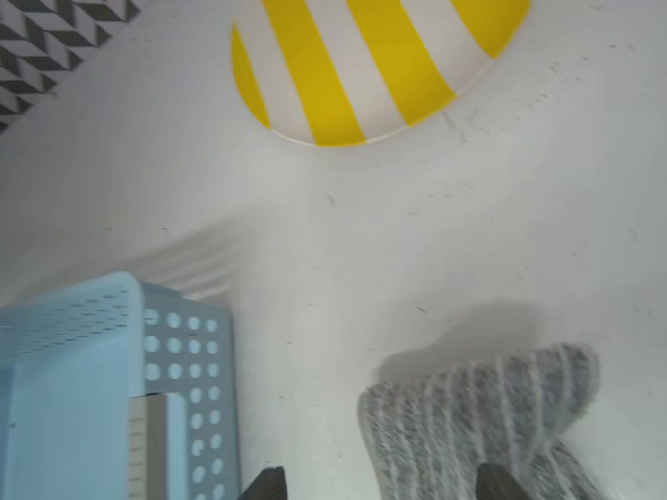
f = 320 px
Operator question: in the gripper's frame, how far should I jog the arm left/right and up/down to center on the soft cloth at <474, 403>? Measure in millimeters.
Shift 60 millimeters right and 26 millimeters down.

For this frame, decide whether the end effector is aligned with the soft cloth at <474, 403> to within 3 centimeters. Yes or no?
No

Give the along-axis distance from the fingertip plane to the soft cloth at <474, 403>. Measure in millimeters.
Something like 53 millimeters.

